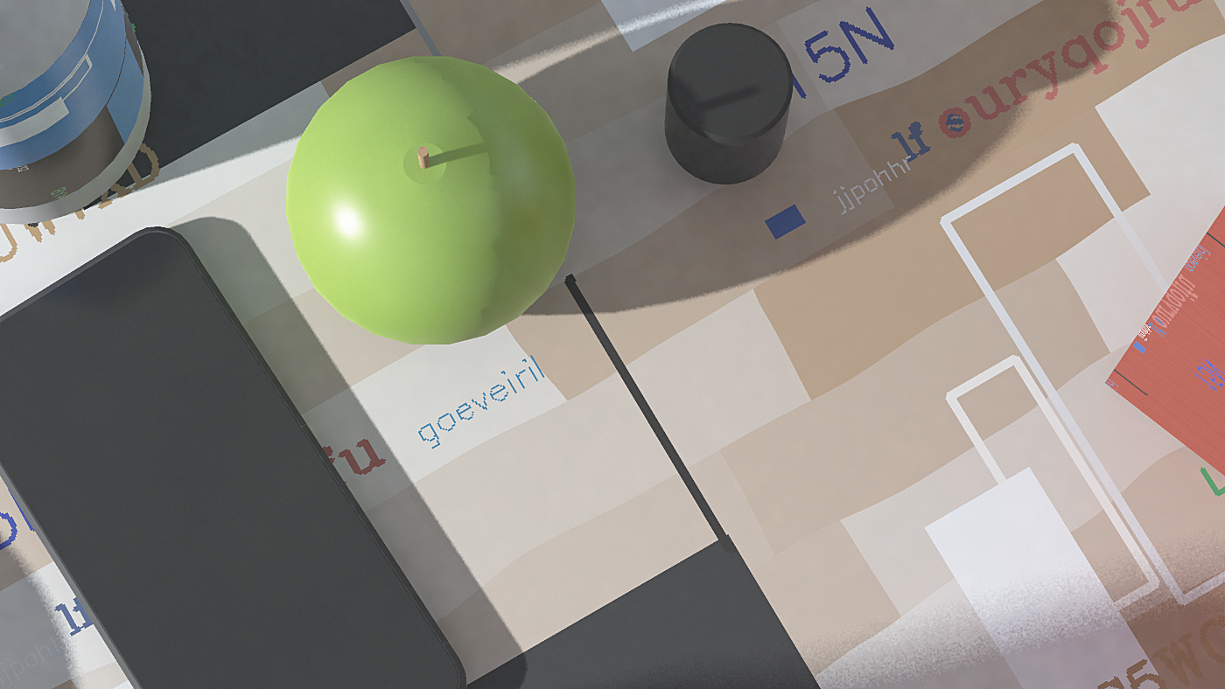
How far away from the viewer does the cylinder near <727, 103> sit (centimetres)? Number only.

83.1

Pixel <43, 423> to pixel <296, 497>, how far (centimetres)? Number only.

6.6

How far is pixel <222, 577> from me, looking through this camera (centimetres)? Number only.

83.6

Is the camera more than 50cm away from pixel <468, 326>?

yes

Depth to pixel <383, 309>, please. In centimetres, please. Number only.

81.2

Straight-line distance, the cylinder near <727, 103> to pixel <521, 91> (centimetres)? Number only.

5.1

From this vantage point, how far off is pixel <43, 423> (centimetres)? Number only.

84.4

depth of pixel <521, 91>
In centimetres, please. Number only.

82.4

